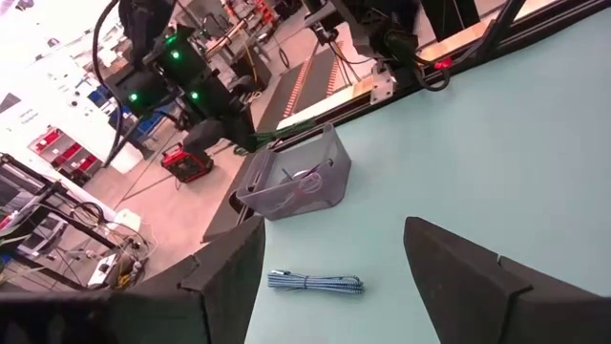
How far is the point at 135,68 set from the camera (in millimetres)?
424

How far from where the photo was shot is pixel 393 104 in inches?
24.93

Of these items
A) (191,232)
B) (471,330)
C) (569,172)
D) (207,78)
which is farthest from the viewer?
(191,232)

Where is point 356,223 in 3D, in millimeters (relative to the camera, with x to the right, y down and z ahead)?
(73, 73, 468)

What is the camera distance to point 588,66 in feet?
1.36

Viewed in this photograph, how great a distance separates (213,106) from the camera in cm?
47.6

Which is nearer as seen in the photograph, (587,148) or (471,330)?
(471,330)

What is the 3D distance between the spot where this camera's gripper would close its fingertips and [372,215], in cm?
36.3

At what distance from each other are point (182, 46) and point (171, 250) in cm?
262.7

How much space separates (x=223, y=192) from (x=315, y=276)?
8.372 ft

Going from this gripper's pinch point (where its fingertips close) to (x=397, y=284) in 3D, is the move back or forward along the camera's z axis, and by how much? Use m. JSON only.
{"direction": "forward", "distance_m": 0.254}

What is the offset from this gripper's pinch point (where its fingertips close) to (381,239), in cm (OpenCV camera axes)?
(8.9, 6.9, 31.0)

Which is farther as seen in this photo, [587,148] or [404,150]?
[404,150]

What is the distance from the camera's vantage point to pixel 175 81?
0.45 metres

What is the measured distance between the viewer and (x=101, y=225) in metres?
3.28

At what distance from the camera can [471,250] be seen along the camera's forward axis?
0.08 m

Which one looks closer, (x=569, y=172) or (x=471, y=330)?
(x=471, y=330)

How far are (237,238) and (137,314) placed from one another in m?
0.05

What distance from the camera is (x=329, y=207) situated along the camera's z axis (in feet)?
1.74

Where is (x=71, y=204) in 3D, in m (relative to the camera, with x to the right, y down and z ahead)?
(-2.383, 0.303, 3.074)

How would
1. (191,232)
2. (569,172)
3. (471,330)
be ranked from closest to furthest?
(471,330)
(569,172)
(191,232)

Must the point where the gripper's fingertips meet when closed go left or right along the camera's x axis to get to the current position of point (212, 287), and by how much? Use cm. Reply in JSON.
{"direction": "left", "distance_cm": 2.9}

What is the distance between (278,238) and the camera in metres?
0.55

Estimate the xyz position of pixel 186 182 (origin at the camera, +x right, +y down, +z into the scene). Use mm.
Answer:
(-1437, 97, 3649)

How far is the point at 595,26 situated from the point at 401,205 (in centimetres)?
39.9

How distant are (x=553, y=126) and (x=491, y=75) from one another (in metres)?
0.17
